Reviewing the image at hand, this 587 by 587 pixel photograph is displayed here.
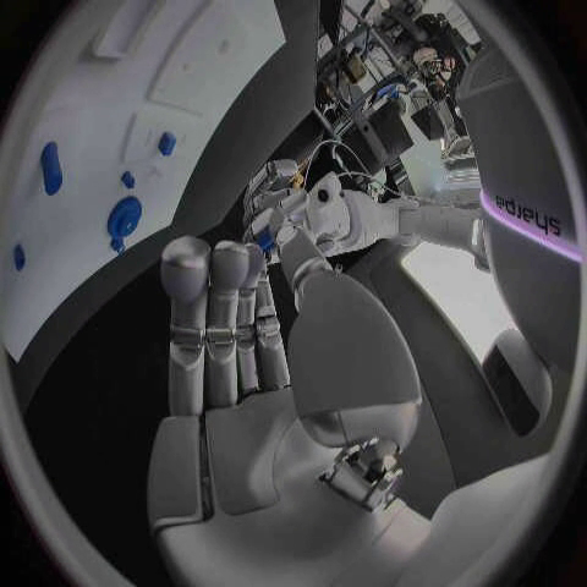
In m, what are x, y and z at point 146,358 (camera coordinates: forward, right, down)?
(0.450, -0.525, 0.198)

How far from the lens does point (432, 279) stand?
1419 mm

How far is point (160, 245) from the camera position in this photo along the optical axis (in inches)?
13.31

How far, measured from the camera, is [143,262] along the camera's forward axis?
0.30 m

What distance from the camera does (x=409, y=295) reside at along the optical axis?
1649 millimetres

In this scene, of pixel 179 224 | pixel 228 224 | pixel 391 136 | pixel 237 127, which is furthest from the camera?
pixel 228 224

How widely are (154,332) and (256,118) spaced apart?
0.68 meters

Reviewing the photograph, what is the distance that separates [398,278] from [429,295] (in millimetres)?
564

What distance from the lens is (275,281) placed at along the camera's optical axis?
58.07 inches

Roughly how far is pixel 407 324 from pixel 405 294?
1.161 feet

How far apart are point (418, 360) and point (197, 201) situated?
1.85 metres

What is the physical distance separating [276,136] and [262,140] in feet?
0.28

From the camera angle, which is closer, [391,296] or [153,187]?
[153,187]

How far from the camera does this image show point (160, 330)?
545 mm

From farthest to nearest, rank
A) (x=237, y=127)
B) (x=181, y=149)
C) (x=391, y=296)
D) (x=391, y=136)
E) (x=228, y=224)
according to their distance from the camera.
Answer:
(x=391, y=296) > (x=228, y=224) > (x=391, y=136) > (x=237, y=127) > (x=181, y=149)

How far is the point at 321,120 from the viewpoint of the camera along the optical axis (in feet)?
2.81

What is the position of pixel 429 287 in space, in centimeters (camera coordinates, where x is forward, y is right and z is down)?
(140.5, 155.1, -3.6)

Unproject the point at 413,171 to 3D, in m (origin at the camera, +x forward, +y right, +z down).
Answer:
(2.031, 2.149, -1.651)

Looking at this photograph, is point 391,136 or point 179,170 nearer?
point 179,170

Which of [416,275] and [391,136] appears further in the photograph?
[416,275]

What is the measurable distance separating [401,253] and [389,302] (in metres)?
0.69

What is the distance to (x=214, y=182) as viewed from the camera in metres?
0.37

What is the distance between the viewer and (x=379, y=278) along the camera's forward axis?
7.107ft
